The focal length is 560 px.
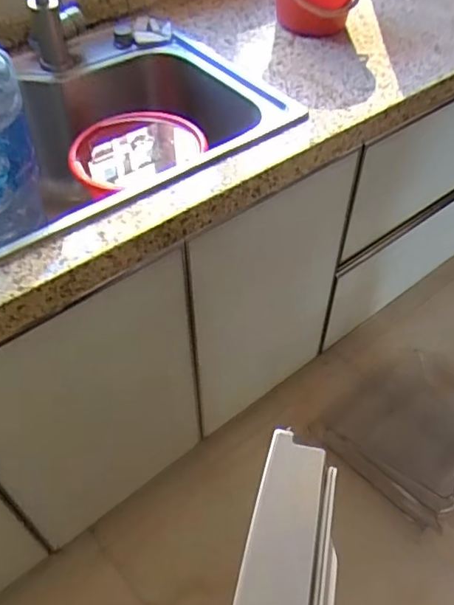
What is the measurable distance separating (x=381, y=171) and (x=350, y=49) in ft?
0.788

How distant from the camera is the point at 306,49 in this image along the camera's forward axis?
3.594ft

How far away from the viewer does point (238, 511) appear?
1.296 metres

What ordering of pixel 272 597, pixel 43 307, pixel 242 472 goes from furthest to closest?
pixel 242 472 → pixel 43 307 → pixel 272 597

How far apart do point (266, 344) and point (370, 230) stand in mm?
345

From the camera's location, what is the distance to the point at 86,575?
1.151 metres

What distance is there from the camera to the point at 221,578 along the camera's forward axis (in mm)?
1187

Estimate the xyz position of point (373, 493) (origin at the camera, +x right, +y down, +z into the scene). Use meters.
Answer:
(0.330, 0.431, 1.211)

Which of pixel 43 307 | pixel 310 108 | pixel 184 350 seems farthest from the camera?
pixel 184 350

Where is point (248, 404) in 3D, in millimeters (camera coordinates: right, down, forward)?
(52, 250, 1347)

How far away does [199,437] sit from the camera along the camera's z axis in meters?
1.271

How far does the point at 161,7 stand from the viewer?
44.47 inches

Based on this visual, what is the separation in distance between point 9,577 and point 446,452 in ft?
3.334

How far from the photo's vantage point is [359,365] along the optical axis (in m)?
1.455

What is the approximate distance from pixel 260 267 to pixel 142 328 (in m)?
0.293

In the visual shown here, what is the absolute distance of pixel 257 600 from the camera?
468 millimetres

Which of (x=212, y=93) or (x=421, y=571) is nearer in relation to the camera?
(x=212, y=93)

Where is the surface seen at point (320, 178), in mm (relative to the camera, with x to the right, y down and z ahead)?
(169, -223, 1027)

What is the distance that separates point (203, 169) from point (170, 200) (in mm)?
78

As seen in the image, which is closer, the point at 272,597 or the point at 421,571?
the point at 272,597

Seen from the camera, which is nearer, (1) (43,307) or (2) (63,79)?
(1) (43,307)

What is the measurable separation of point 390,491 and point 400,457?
144 mm

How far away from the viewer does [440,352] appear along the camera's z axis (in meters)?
1.490
